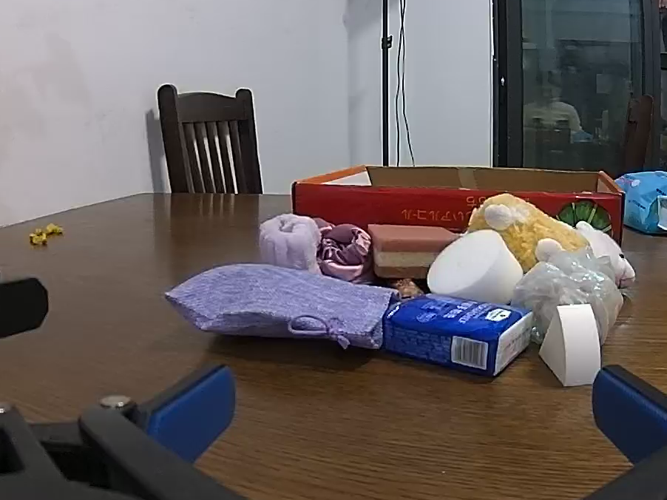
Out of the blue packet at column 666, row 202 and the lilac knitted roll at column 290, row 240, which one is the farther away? blue packet
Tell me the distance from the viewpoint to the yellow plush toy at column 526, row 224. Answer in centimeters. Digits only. 38.3
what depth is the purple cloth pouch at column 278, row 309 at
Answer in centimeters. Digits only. 30.4
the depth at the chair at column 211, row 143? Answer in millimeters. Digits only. 1252
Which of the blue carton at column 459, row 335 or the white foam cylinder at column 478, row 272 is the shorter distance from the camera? blue carton
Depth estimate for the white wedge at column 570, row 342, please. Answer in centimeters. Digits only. 27.0
